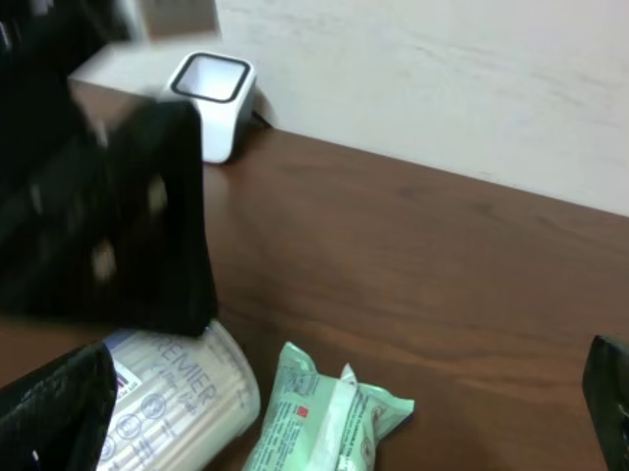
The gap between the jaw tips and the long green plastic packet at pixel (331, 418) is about 15.9 centimeters.
